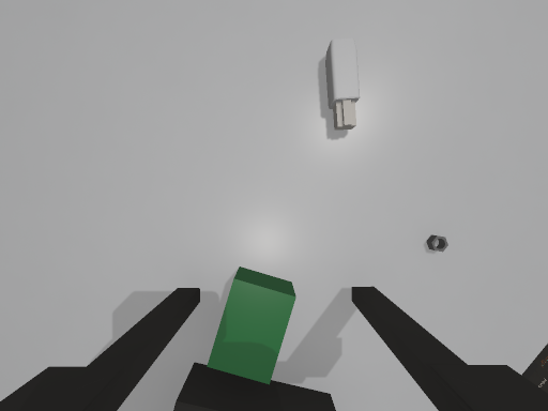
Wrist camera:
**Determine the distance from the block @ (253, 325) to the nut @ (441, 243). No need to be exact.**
Around 13 cm

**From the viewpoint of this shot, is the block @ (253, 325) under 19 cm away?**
Yes

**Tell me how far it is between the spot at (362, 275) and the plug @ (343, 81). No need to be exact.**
Around 12 cm

